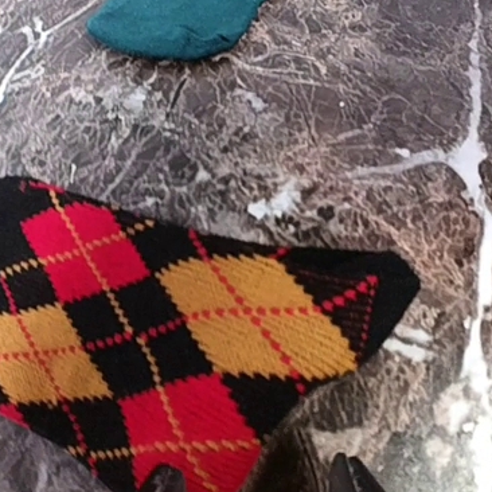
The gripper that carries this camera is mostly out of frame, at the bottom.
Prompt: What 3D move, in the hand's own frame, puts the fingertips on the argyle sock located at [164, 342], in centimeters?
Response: 2.4 centimetres left, 1.0 centimetres up, 3.6 centimetres forward.

